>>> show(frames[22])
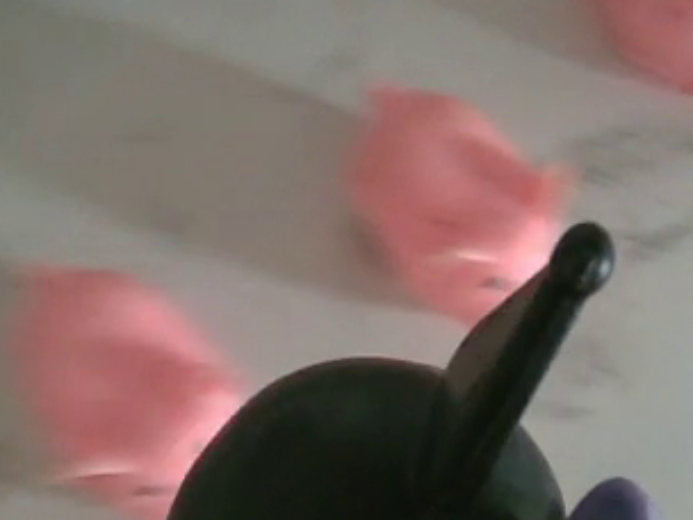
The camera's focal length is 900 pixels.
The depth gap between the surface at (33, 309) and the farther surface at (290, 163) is 3.5 cm.
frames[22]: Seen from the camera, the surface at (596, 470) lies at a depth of 17.2 cm.
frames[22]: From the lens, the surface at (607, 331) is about 18.0 cm away.
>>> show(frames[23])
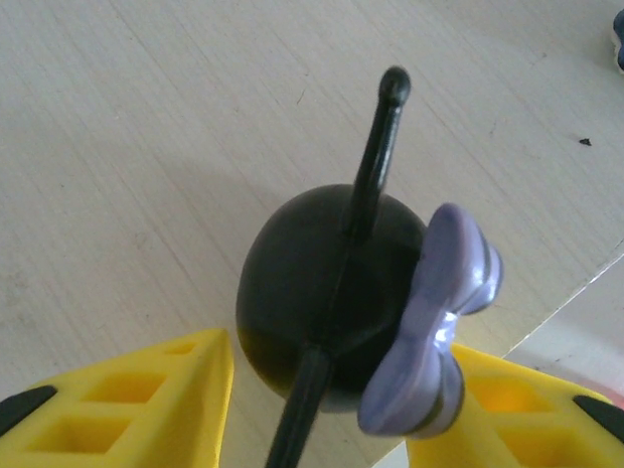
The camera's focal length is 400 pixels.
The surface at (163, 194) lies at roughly 10.0 cm from the camera.
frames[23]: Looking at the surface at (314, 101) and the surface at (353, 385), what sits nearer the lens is the surface at (353, 385).
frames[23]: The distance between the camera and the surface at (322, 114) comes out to 10.4 cm.
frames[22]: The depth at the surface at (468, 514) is 6.8 cm.
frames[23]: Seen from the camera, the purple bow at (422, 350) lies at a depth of 5.9 cm.
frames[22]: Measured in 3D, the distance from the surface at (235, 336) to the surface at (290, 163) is 3.7 cm.
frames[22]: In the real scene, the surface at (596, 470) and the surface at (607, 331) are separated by 2.8 cm, point to point.
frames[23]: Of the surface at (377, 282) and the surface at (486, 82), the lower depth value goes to the surface at (377, 282).
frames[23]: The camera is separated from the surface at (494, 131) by 10.4 cm.
